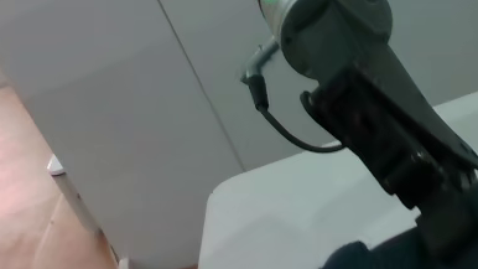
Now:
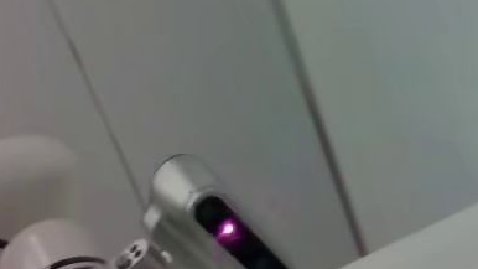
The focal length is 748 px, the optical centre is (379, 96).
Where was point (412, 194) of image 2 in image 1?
out of view
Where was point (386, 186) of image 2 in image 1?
out of view
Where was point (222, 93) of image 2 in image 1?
out of view
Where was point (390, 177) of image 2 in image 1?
out of view
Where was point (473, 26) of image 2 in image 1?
out of view
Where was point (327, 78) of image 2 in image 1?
out of view
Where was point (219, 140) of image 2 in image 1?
out of view
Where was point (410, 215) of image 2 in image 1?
out of view
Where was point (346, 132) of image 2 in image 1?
out of view
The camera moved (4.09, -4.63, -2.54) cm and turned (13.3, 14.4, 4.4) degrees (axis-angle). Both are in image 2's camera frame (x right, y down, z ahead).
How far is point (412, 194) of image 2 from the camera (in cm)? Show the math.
Same point in image 1: out of view, so can't triangulate
Depth ≈ 110.9 cm
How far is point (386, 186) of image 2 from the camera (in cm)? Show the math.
Same point in image 1: out of view, so can't triangulate
Depth ≈ 123.0 cm
